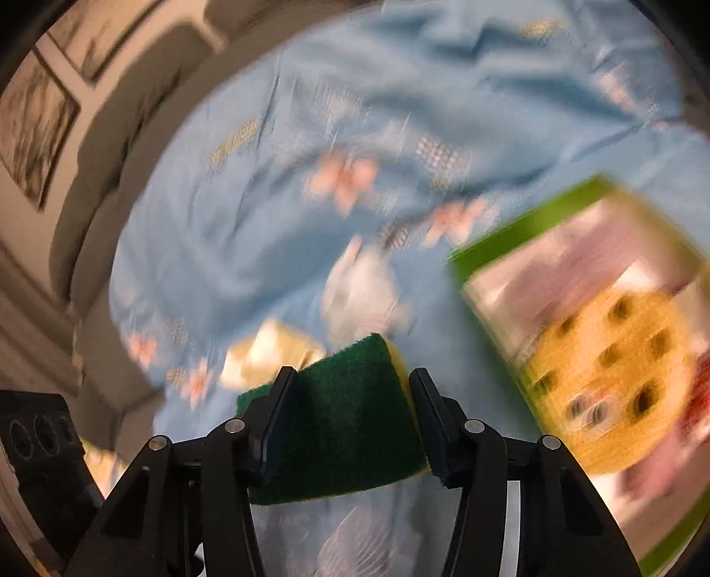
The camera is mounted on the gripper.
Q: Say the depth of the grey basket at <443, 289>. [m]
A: can't see any grey basket
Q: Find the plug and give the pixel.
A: not in frame
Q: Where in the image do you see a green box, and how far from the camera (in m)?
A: <524, 231>, 0.201 m
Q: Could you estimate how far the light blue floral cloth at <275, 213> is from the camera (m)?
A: 0.371
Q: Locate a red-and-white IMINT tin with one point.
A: no red-and-white IMINT tin in this image
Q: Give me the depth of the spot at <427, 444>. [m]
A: 0.083
